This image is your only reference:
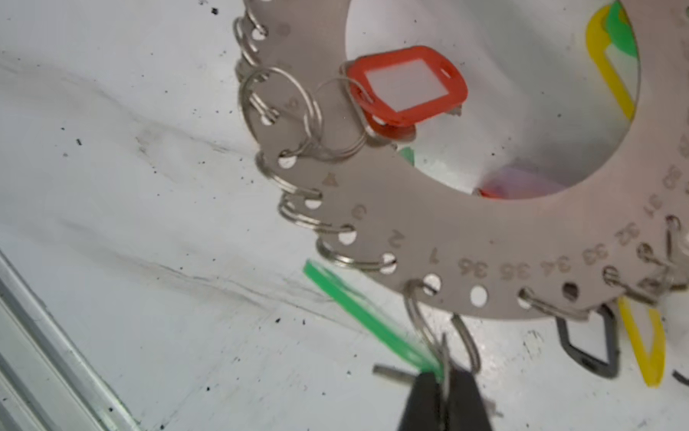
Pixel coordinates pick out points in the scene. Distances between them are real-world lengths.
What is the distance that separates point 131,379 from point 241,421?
0.193ft

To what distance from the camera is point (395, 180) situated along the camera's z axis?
0.128 metres

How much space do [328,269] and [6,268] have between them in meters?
0.173

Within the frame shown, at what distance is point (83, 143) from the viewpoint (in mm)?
262

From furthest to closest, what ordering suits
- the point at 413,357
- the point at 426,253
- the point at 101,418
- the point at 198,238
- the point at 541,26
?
1. the point at 101,418
2. the point at 198,238
3. the point at 413,357
4. the point at 541,26
5. the point at 426,253

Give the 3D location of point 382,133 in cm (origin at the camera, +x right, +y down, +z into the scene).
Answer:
(1.0, -2.0, 13.1)

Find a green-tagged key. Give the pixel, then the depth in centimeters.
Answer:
(361, 308), 22.9 centimeters

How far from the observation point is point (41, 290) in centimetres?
29.4

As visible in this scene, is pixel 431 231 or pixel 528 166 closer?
pixel 431 231

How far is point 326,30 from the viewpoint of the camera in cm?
13.6

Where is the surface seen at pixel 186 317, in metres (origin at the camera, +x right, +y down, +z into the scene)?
(-0.068, 0.040, 0.264)

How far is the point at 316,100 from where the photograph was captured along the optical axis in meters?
0.131

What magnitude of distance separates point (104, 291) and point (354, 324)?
0.125 metres

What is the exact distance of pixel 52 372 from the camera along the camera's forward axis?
30.5cm

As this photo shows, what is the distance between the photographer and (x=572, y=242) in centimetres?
12.4

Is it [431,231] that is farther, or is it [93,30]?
[93,30]

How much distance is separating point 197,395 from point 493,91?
0.624 feet

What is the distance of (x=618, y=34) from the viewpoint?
0.524 feet
